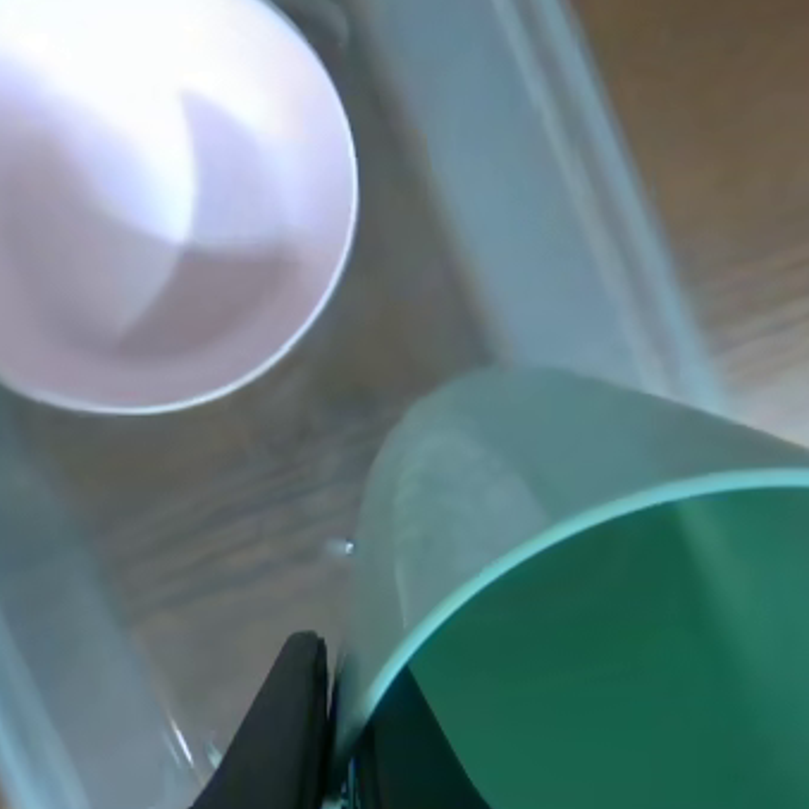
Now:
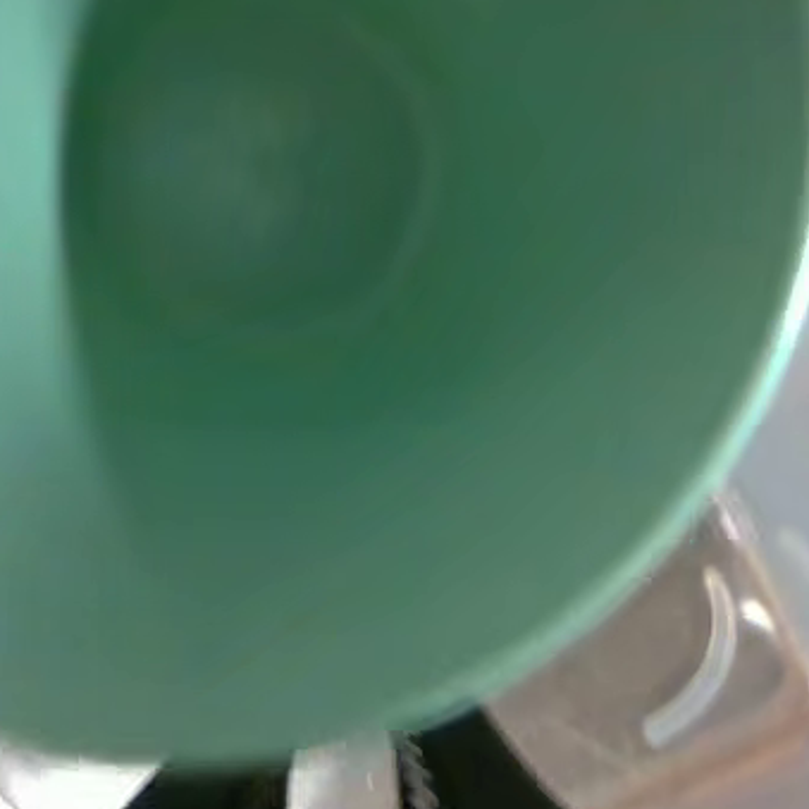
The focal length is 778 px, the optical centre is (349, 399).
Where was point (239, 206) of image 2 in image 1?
[372, 370]
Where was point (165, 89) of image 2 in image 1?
[349, 313]
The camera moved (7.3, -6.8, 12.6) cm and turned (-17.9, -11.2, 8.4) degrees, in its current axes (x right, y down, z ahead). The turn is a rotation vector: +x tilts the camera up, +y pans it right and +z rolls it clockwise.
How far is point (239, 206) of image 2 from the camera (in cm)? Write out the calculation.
Same point in image 1: (372, 370)
Lens distortion: small
Without the rotation = (372, 370) rotated by (17.9, 11.2, -8.4) degrees = (510, 96)
Parallax in x = 510 - 239 = 271 px
Pixels from centre = 510 - 349 = 161 px
Depth = (focal length * move right - pixels from centre * move ahead) / parallax = (778 * 7.3 - 161 * 12.6) / 271 = (5679.4 - 2028.6) / 271 = 3650.8 / 271 = 13.5 cm
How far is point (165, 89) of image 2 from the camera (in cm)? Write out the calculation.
Same point in image 1: (349, 313)
Lens distortion: small
Without the rotation = (349, 313) rotated by (17.9, 11.2, -8.4) degrees = (477, 34)
Parallax in x = 477 - 165 = 312 px
Pixels from centre = 477 - 349 = 128 px
Depth = (focal length * move right - pixels from centre * move ahead) / parallax = (778 * 7.3 - 128 * 12.6) / 312 = (5679.4 - 1612.8) / 312 = 4066.6 / 312 = 13.0 cm
